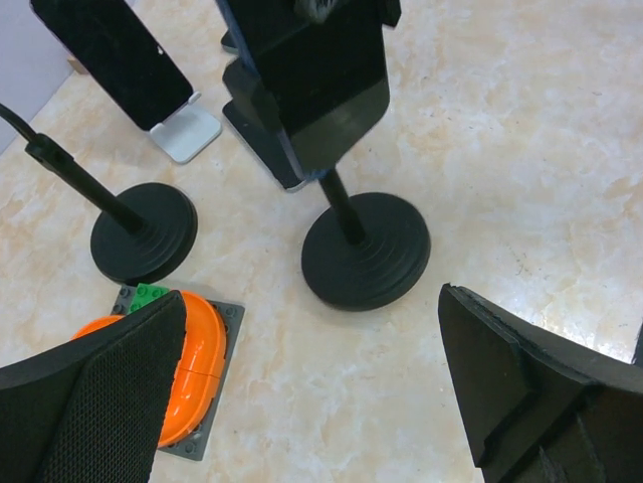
Input: What's the camera's distance to pixel x=141, y=344, in centimetres? Just the number.
Output: 10.6
Input: Depth-wise, pixel x=8, y=303 or pixel x=103, y=404: which comes first?
Output: pixel x=103, y=404
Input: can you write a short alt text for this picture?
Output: a gripper's view of a marbled tabletop with black round-based stands, phone-like devices and an orange toy-brick piece.
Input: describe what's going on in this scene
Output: two dark gripper fingers reach in from the bottom corners over a beige marbled surface. there are two stands with round black bases, a dark device propped on a small white stand, and another dark flat device lying behind. at the lower left there's an orange and green build on a grey studded plate.
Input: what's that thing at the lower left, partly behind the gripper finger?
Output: orange curved pieces on a grey studded toy-brick plate
Input: Compute the depth of the white holder at x=186, y=134 in camera coordinates. Use centimetres. Just the number.
Output: 48.8
